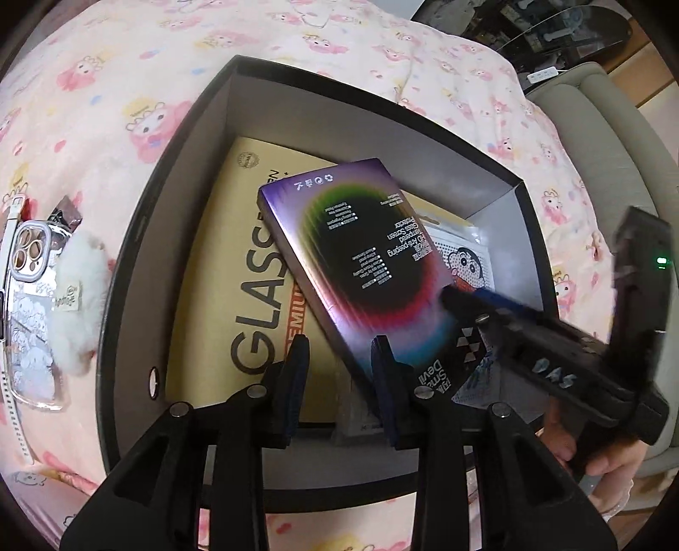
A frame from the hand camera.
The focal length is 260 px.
Is point x=344, y=149 farther from the camera than point x=474, y=117, or is it the other way around?
point x=474, y=117
Is point x=374, y=251 farther from the camera than point x=482, y=141, or is it the other way around?
point x=482, y=141
Is point x=385, y=357 farther from the camera than point x=461, y=198, or is it the other way around?
point x=461, y=198
